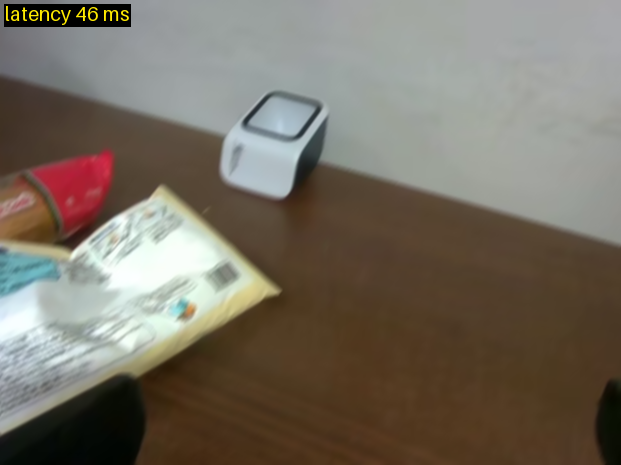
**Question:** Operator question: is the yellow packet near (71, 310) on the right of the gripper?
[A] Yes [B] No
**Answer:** B

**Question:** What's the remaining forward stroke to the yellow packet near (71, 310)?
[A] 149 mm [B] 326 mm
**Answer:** A

